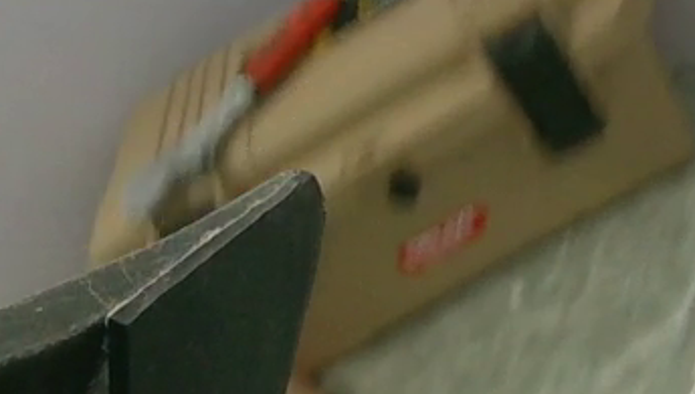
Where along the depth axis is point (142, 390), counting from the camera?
96 millimeters.
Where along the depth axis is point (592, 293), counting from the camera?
650 millimeters.
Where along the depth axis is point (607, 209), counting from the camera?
698 millimeters.
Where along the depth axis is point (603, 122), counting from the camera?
605 millimeters.
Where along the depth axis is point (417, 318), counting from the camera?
748 millimeters.
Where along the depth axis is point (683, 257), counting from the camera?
620 millimeters.
